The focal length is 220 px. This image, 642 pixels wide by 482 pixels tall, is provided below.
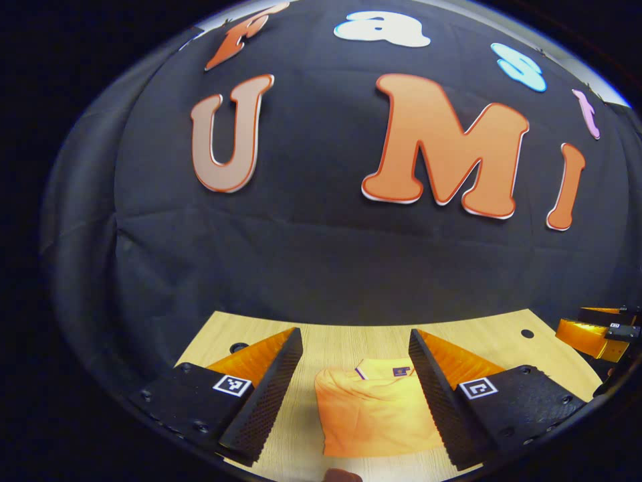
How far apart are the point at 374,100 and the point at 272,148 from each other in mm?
217

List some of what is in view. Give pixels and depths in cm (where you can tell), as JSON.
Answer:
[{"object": "orange shirt", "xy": [375, 414]}, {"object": "wooden table", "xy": [346, 338], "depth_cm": 50.0}]

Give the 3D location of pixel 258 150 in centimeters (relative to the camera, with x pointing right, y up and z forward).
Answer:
(-13.0, 20.0, 37.6)

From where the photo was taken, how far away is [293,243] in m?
0.457

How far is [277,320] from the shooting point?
1.916ft

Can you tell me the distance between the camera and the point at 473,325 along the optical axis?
49.4 centimetres

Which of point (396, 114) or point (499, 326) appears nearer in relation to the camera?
point (396, 114)

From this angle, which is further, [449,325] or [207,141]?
[449,325]

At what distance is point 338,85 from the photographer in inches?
11.82

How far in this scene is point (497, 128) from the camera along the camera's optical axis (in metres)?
0.268

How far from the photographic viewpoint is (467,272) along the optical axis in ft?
1.448

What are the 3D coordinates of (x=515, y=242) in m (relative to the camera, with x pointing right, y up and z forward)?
(0.494, -0.002, 0.380)

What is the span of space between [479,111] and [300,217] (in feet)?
1.493

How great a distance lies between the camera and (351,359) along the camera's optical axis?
424 millimetres

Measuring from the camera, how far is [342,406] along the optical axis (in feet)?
0.951

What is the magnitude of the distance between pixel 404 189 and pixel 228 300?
22.28 inches

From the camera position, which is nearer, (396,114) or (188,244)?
(396,114)

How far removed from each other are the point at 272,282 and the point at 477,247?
1.668 ft
